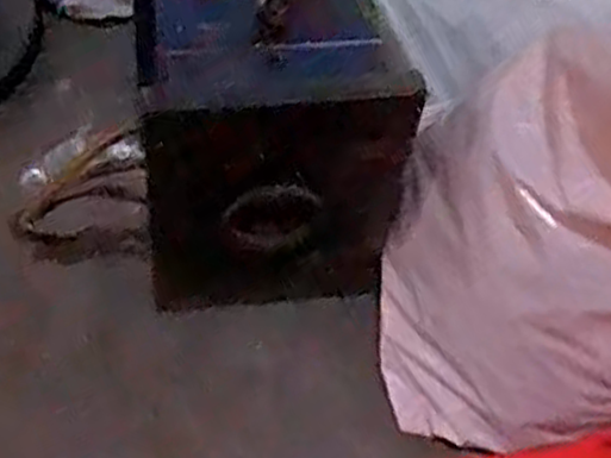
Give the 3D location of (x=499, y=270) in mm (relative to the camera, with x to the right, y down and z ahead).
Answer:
(166, 36, 799)

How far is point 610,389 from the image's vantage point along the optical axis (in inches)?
32.39

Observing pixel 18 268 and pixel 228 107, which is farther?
pixel 18 268

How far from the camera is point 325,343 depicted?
3.233 feet

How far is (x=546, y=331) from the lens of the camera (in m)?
0.787

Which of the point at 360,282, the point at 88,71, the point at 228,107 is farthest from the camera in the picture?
the point at 88,71

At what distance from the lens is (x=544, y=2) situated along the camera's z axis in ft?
3.574

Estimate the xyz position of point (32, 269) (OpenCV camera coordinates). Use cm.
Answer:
(-30.6, 4.6, 101.9)

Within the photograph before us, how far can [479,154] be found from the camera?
847 millimetres

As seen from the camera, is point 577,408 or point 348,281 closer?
point 577,408

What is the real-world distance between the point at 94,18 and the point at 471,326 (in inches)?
24.56

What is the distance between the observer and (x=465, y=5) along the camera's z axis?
1.102 m

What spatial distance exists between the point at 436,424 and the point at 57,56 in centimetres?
64.7

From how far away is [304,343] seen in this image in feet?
3.252

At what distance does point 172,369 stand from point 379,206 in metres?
0.289

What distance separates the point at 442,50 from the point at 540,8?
0.403ft

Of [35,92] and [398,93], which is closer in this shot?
[398,93]

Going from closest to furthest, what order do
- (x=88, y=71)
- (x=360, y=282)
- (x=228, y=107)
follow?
1. (x=228, y=107)
2. (x=360, y=282)
3. (x=88, y=71)

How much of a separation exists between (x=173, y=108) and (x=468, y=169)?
27.9cm

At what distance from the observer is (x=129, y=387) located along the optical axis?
1.007m

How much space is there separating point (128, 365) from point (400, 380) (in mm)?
299

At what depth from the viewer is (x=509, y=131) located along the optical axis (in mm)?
816

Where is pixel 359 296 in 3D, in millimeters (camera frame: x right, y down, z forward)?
(57, 72, 989)
